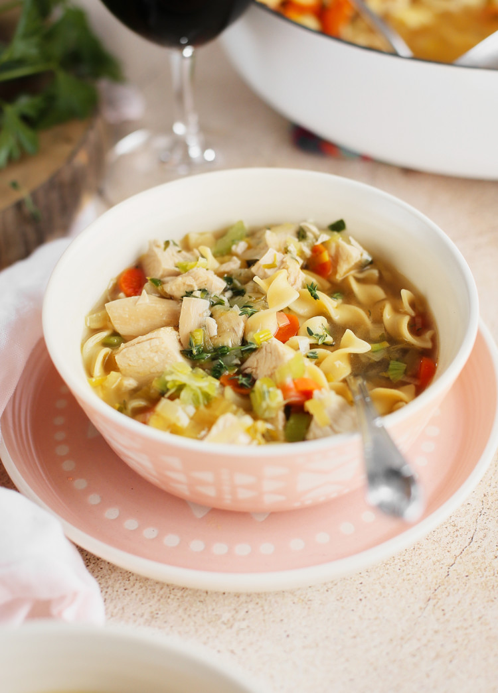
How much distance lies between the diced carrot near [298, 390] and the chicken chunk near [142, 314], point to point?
~8.0 cm
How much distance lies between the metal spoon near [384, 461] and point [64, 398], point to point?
~14.8 cm
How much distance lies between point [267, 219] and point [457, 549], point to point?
~17.0 cm
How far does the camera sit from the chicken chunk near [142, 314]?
Roughly 40.0 cm.
